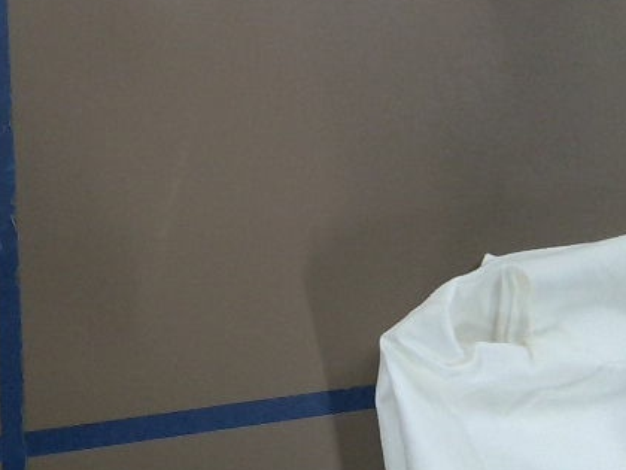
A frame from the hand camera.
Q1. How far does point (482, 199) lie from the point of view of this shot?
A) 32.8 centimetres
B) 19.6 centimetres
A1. A)

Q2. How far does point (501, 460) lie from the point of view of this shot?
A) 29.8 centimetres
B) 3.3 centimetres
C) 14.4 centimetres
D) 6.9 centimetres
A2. A)

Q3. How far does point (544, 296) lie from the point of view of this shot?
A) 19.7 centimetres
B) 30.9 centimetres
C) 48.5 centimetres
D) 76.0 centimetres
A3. B)

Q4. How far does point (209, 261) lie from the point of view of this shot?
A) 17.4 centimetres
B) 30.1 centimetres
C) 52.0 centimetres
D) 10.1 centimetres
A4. B)

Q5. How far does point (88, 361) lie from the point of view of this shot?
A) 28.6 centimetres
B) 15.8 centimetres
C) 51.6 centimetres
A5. A)

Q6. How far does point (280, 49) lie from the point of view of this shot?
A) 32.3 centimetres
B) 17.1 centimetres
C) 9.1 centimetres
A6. A)

